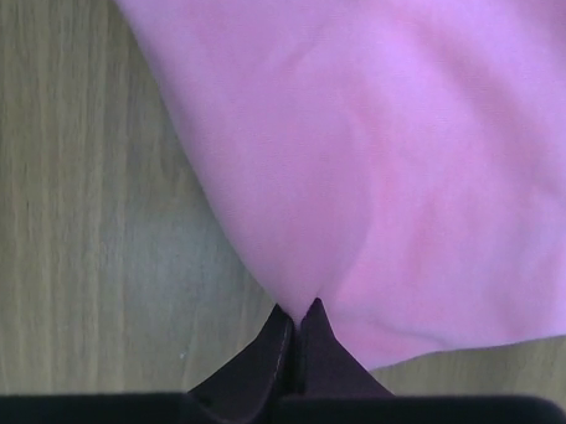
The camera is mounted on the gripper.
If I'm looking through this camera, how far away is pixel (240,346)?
19.8 cm.
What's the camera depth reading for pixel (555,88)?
15.8 cm.
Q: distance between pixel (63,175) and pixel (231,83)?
7.4 cm.
